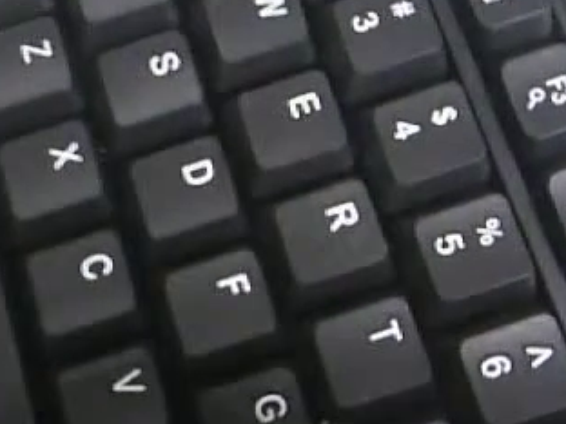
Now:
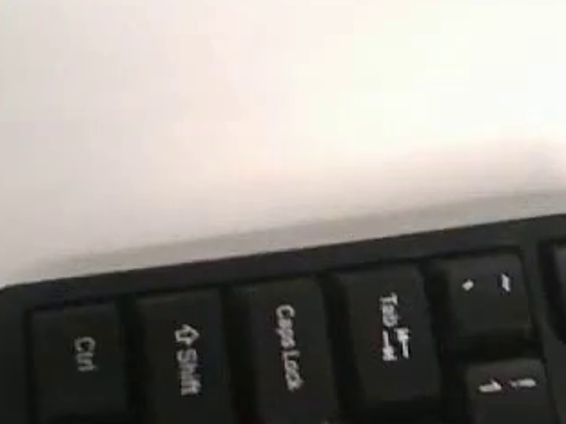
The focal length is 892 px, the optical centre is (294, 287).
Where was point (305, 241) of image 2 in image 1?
out of view
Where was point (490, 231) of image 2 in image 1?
out of view
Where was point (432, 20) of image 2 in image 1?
out of view
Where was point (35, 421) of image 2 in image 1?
out of view
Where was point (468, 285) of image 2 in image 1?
out of view
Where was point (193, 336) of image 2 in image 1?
out of view
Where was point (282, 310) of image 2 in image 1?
out of view
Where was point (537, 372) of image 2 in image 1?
out of view
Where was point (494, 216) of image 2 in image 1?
out of view
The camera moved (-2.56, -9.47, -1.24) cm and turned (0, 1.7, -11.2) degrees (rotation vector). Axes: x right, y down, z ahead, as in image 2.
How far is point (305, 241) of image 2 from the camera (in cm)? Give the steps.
In image 1: out of view, so can't triangulate
Estimated depth ≈ 19.2 cm
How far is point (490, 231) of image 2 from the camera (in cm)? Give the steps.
In image 1: out of view, so can't triangulate
Estimated depth ≈ 17.4 cm
